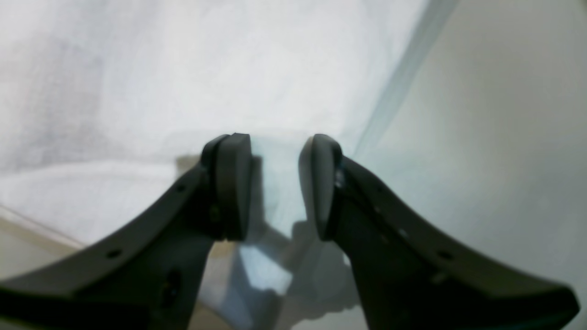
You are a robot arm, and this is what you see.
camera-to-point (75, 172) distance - 110 mm
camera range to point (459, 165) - 132 mm
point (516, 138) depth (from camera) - 134 mm
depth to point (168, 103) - 112 mm
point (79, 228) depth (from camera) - 112 mm
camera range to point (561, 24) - 132 mm
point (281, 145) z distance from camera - 121 mm
